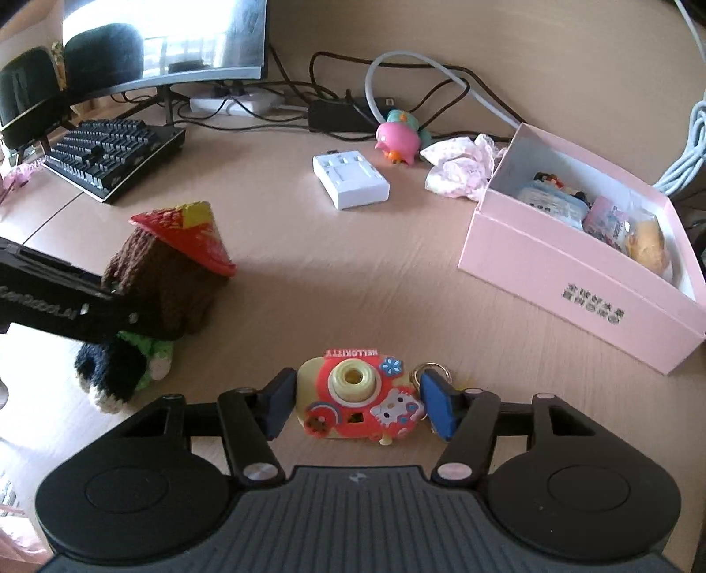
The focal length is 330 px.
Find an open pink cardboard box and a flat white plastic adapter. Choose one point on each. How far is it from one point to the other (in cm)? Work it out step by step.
Open pink cardboard box: pixel (551, 282), depth ≈ 18.6 cm
Flat white plastic adapter: pixel (350, 180), depth ≈ 26.9 cm
Gap in the image plane ≈ 15.9 cm
Depth gap = 26.9 - 18.6 = 8.3 cm
Distance = √(gap in the image plane² + depth gap²) = √(15.9² + 8.3²) = 17.9 cm
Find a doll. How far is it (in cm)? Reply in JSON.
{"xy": [163, 273], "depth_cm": 15.0}
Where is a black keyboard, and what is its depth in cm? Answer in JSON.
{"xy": [112, 152], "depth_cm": 30.0}
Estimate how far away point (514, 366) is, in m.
0.179
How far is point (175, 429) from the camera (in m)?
0.067
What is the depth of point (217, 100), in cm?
43.4
